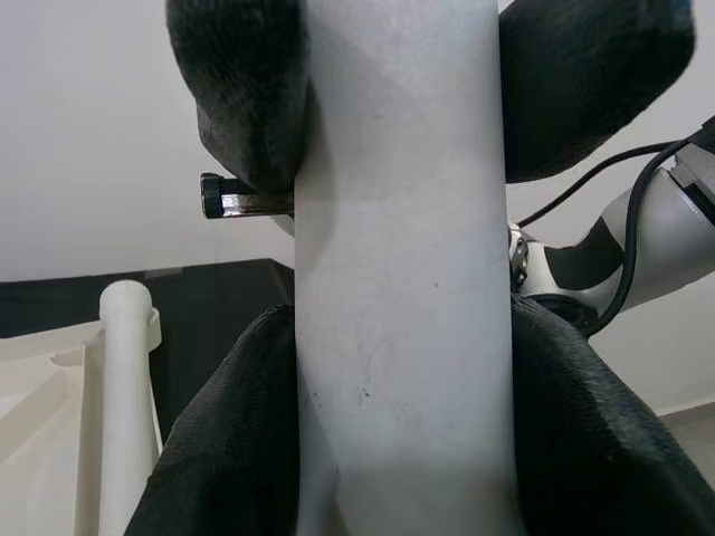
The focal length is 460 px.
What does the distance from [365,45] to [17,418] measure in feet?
1.512

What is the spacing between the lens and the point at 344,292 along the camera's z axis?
7.0 cm

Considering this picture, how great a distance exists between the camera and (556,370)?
67mm

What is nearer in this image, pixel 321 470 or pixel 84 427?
pixel 321 470

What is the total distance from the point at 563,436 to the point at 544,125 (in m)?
0.045

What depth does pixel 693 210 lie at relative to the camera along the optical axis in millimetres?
249

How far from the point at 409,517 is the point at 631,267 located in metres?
0.261

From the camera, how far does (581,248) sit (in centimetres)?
31.4

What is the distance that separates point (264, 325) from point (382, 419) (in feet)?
0.088

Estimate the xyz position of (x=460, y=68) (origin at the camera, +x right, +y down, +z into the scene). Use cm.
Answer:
(1.4, -3.0, 6.9)

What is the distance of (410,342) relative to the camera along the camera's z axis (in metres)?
0.068

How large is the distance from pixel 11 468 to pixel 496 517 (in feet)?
1.320

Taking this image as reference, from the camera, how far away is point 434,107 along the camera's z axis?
0.067 m

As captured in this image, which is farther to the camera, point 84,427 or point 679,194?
point 84,427

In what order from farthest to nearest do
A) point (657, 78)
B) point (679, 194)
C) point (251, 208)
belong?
1. point (679, 194)
2. point (251, 208)
3. point (657, 78)

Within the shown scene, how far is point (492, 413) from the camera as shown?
0.070 meters

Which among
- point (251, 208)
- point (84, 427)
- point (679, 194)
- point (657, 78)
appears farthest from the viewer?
point (84, 427)

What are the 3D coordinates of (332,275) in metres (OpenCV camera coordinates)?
(-0.005, 0.001, 0.071)

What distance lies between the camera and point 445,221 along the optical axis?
69 mm

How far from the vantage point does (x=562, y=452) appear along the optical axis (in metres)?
0.062

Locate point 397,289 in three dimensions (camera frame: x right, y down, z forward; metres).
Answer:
(0.004, 0.003, 0.068)

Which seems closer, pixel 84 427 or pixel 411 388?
pixel 411 388

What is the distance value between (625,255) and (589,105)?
0.830 feet
